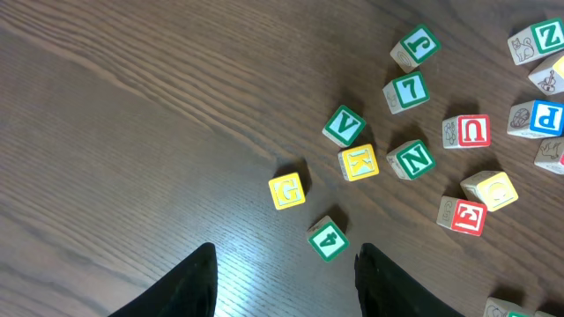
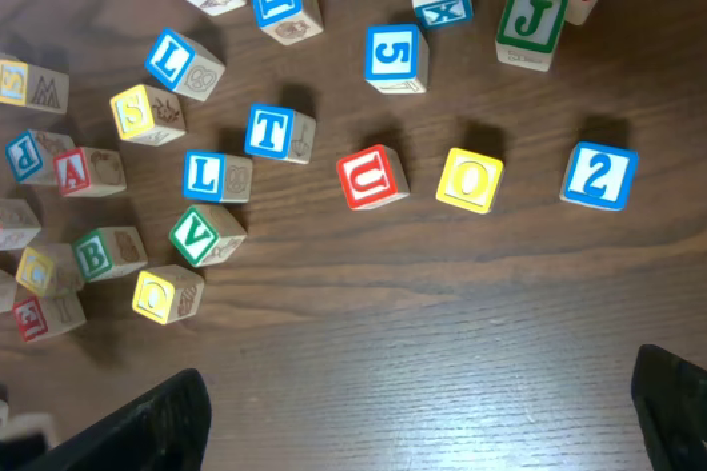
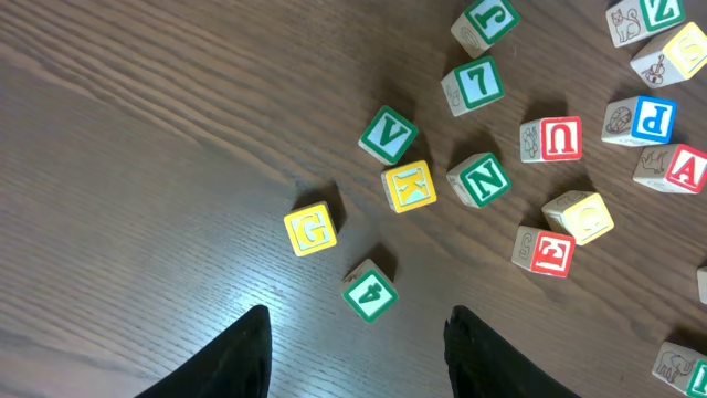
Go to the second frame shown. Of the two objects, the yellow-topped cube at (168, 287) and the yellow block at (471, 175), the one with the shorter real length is the yellow block.
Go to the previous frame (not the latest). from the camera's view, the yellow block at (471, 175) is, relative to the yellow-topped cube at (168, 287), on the right.
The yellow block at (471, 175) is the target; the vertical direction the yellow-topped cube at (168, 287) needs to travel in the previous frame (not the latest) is up.
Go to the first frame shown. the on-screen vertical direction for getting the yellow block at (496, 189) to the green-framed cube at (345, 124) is up
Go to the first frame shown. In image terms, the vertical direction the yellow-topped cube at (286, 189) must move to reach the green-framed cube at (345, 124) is up.
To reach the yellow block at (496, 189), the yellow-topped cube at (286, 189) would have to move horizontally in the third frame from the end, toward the right.
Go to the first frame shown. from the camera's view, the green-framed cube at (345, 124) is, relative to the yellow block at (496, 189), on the left.
